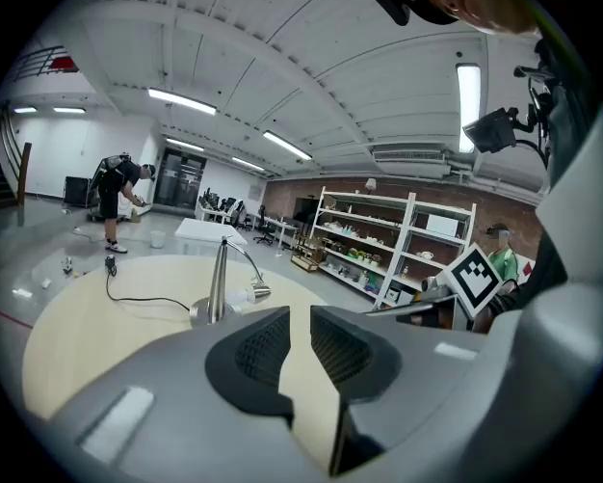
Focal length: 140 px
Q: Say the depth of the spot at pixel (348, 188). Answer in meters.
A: It's 3.671 m away.
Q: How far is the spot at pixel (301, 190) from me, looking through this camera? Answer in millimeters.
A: Roughly 5012 mm from the viewpoint.
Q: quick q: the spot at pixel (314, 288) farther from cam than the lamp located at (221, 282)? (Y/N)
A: Y
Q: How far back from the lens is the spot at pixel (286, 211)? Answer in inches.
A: About 217.4 in from the camera.
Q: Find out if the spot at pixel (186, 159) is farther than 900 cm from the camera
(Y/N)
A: N
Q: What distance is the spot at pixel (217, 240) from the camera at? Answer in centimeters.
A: About 113.0 cm.
